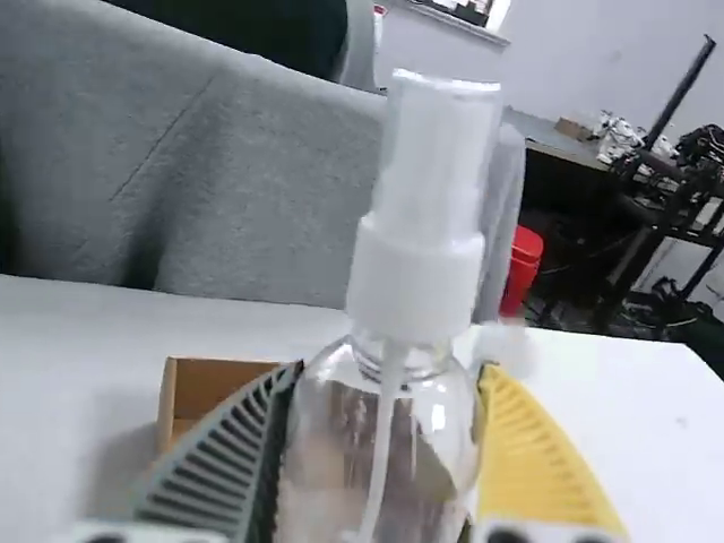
is the camera less than 18 cm away from the spray-topped bottle @ 385,454
True or false?
True
How far away does the point at 674,33 sit from the point where this was shot?
186.5 cm
Can you estimate how far the spray-topped bottle @ 385,454 is from the grey sofa @ 170,191?
35.2 cm
What's the distance to the point at 622,444 from the camera position?
41.0 cm
distance camera the point at 162,270
43.1 cm
Is the grey sofa @ 170,191 out past 16 cm from the camera? True or false?
True
